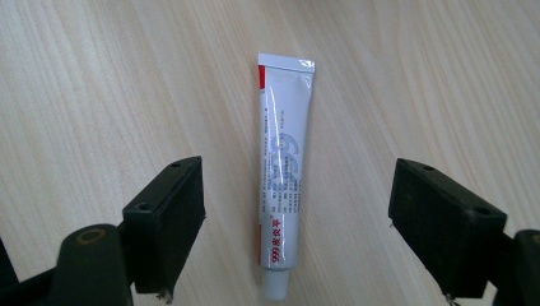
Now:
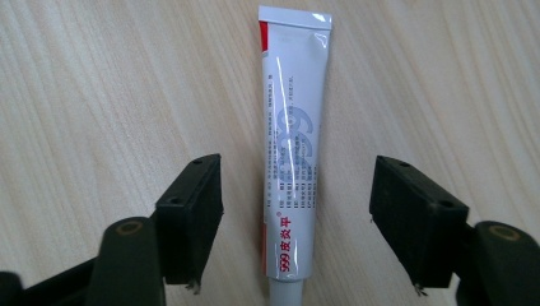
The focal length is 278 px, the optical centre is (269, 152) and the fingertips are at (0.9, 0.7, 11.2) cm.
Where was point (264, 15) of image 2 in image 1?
[262, 61]
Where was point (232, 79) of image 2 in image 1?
[235, 109]
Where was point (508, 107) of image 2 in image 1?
[449, 136]
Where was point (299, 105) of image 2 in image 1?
[289, 132]
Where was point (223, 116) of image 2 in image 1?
[227, 138]
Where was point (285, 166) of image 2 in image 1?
[276, 180]
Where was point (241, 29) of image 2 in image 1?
[243, 69]
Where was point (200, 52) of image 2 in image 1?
[210, 87]
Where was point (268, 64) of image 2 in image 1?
[264, 99]
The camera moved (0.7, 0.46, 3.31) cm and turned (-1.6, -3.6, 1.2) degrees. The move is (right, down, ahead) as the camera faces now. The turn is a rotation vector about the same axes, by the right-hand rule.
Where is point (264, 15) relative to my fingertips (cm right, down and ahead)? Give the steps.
Match in image 1: (262, 61)
Lens distortion: small
Corrected for the turn = (262, 61) rotated by (1.6, 3.6, -1.2) degrees = (277, 52)
Shift in y = 52 - 15 = 37 px
Pixels from centre = 52 - 152 = -100 px
Depth = (focal length * move down - pixels from centre * move ahead) / shift = (278 * 0.46 - (-100) * 3.31) / 37 = (127.88 - (-331)) / 37 = 458.88 / 37 = 12.4 cm
Right of the camera = (x - centre x) * depth / focal length = (264 - 269) * 12.4 / 278 = -0.2 cm
Down from the camera = (y - centre y) * depth / focal length = (15 - 152) * 12.4 / 278 = -6.1 cm
Offset = (right, down, depth) - fingertips = (-0.2, -6.1, 12.4) - (0.9, 0.7, 11.2) = (-1.1, -6.8, 1.2) cm
If I closed now, would that point be between the fingertips? no
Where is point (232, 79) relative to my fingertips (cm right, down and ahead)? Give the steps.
Match in image 1: (235, 109)
Lens distortion: small
Corrected for the turn = (235, 109) rotated by (1.6, 3.6, -1.2) degrees = (252, 102)
Shift in y = 102 - 79 = 23 px
Pixels from centre = 102 - 152 = -50 px
Depth = (focal length * move down - pixels from centre * move ahead) / shift = (278 * 0.46 - (-50) * 3.31) / 23 = (127.88 - (-165.5)) / 23 = 293.38 / 23 = 12.8 cm
Right of the camera = (x - centre x) * depth / focal length = (232 - 269) * 12.8 / 278 = -1.7 cm
Down from the camera = (y - centre y) * depth / focal length = (79 - 152) * 12.8 / 278 = -3.4 cm
Offset = (right, down, depth) - fingertips = (-1.7, -3.4, 12.8) - (0.9, 0.7, 11.2) = (-2.6, -4.1, 1.6) cm
If I closed now, would that point be between the fingertips? no
